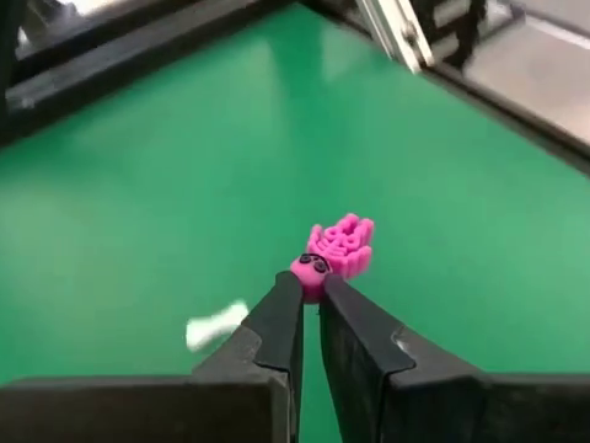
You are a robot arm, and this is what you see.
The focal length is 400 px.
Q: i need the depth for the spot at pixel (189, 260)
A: 174 millimetres from the camera.
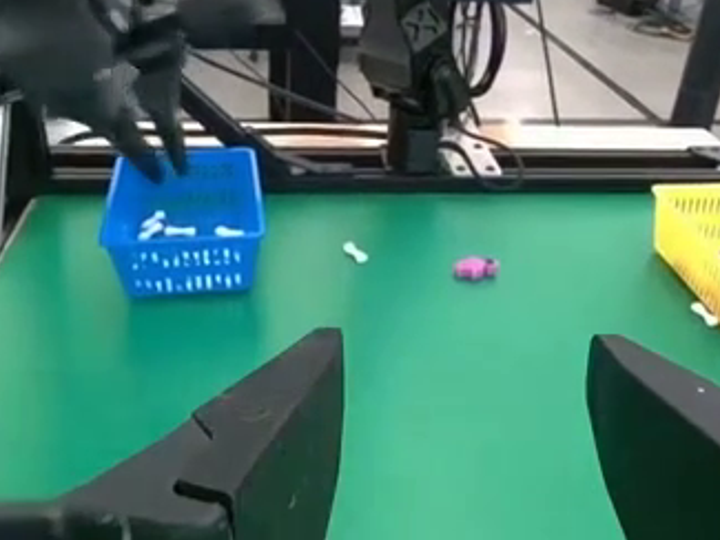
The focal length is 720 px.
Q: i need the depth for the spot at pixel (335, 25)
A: 1048 millimetres from the camera.
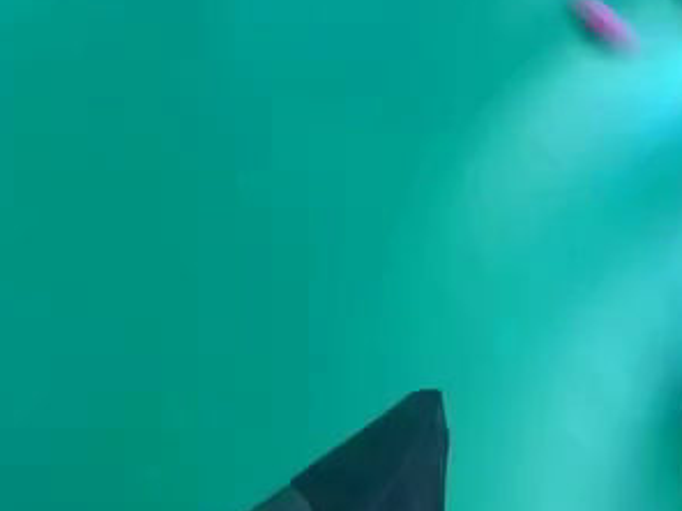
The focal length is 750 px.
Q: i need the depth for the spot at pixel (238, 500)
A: 201 millimetres from the camera.
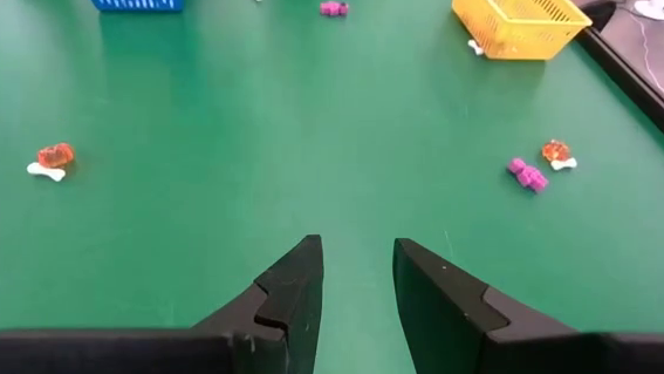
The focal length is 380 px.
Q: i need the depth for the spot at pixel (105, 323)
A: 211 millimetres from the camera.
